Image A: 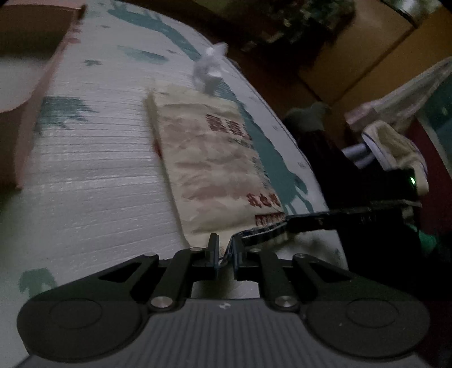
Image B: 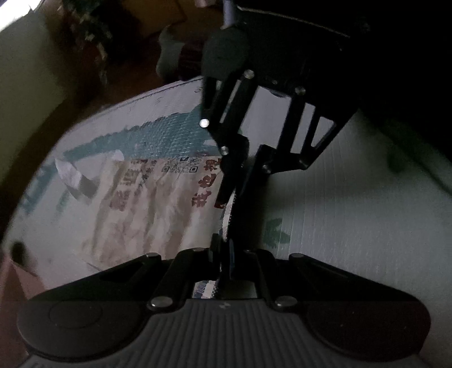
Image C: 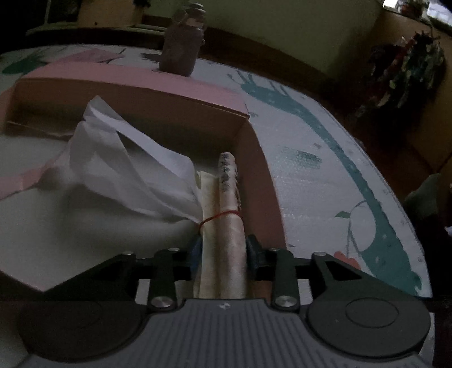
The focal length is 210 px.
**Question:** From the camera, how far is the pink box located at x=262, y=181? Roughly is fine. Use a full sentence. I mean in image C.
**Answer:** The photo places the pink box located at x=262, y=181 at a depth of 0.20m.

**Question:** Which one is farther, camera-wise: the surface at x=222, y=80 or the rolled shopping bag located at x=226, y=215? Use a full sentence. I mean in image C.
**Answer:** Of the surface at x=222, y=80 and the rolled shopping bag located at x=226, y=215, the one with the larger depth is the surface at x=222, y=80.

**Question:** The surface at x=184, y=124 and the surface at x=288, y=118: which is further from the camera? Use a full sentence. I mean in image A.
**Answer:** Between the surface at x=288, y=118 and the surface at x=184, y=124, the one that lies farther from the camera is the surface at x=288, y=118.

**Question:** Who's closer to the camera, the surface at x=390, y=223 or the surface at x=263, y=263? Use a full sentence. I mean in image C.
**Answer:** Of the surface at x=390, y=223 and the surface at x=263, y=263, the camera is closer to the surface at x=263, y=263.

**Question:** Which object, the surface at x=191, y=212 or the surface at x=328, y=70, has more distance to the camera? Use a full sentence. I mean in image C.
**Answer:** For the surface at x=191, y=212 versus the surface at x=328, y=70, the deeper object is the surface at x=328, y=70.

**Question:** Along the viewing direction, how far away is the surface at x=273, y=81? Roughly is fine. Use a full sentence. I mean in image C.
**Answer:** The distance between the lens and the surface at x=273, y=81 is 0.74m.

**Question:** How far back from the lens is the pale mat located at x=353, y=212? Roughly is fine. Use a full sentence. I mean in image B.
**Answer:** From the lens, the pale mat located at x=353, y=212 is about 0.15m away.

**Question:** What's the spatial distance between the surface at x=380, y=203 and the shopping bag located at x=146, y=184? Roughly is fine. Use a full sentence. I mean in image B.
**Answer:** A string stretched from the surface at x=380, y=203 to the shopping bag located at x=146, y=184 would measure 0.26m.

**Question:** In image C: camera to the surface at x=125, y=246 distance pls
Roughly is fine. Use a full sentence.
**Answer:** The surface at x=125, y=246 is at a depth of 0.16m.

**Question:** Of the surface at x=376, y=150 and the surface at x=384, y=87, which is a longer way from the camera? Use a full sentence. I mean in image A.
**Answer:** Given the surface at x=376, y=150 and the surface at x=384, y=87, the farther one from the lens is the surface at x=384, y=87.

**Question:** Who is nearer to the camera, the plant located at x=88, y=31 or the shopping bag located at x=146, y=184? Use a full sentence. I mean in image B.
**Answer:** Of the plant located at x=88, y=31 and the shopping bag located at x=146, y=184, the lower depth value goes to the shopping bag.

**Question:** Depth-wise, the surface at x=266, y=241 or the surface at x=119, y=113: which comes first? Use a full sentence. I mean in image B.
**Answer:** Comparing the surface at x=266, y=241 and the surface at x=119, y=113, the smaller distance from the camera belongs to the surface at x=266, y=241.

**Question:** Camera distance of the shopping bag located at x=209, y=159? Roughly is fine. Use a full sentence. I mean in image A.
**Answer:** From the lens, the shopping bag located at x=209, y=159 is about 0.22m away.

